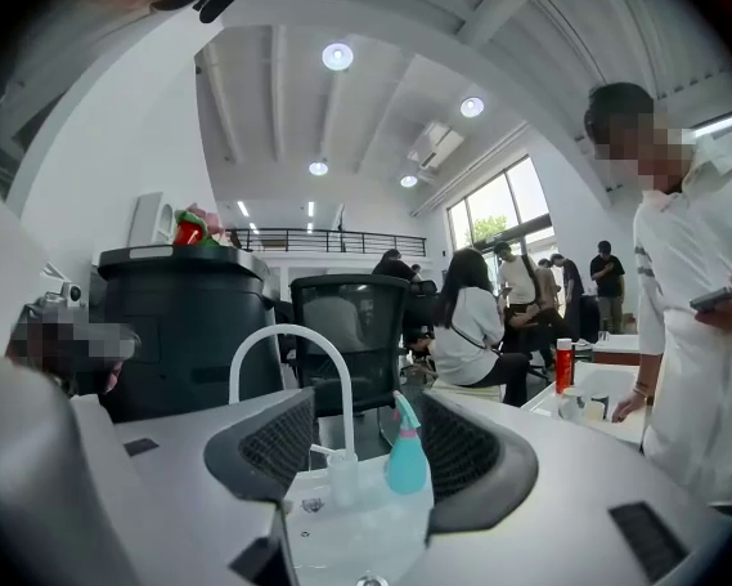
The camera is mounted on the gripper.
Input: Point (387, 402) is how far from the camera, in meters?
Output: 0.799 meters
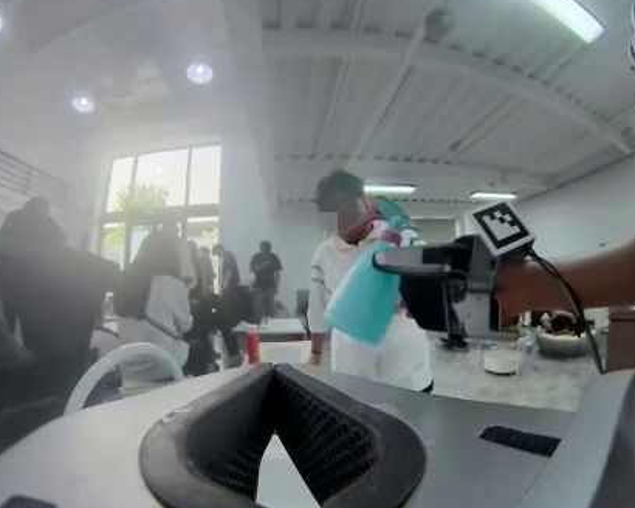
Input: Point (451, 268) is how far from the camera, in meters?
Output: 0.258 meters
